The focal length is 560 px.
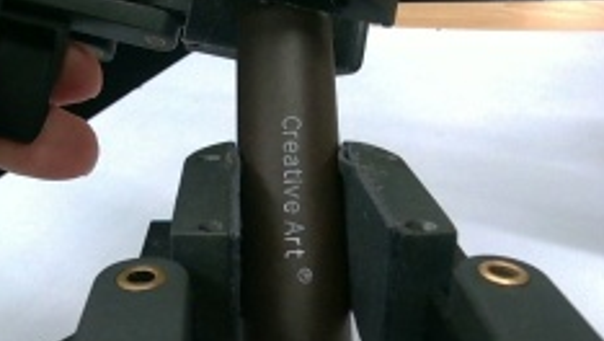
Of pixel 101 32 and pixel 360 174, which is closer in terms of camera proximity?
pixel 360 174

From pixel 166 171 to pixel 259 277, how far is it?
25.6cm

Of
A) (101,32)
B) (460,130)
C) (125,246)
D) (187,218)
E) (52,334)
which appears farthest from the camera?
(460,130)

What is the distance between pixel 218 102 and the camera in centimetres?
40.0

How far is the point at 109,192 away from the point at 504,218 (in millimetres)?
216

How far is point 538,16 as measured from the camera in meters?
0.440

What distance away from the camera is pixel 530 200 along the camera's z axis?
244 mm

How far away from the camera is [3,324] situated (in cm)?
24.6

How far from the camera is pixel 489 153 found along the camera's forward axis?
0.914ft

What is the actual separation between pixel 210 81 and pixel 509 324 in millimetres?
392

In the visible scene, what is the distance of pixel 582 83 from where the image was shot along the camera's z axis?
1.030ft

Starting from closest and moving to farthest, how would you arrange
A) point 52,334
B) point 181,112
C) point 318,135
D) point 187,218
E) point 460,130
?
point 187,218 → point 318,135 → point 52,334 → point 460,130 → point 181,112

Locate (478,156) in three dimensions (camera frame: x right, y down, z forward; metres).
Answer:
(0.084, -0.006, 0.279)

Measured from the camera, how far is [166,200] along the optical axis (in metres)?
0.306

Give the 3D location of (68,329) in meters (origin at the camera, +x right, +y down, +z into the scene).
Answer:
(-0.103, 0.070, 0.234)

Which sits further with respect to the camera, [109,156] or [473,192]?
[109,156]

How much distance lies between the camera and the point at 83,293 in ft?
0.830

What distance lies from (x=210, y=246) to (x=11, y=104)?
2.85 inches

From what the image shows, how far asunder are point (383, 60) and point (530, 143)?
0.143 meters

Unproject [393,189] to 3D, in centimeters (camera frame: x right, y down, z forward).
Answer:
(1.4, 0.3, 8.8)

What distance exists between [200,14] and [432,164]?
0.591 feet

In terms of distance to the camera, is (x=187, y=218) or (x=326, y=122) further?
(x=326, y=122)

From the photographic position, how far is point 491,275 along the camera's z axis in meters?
0.075
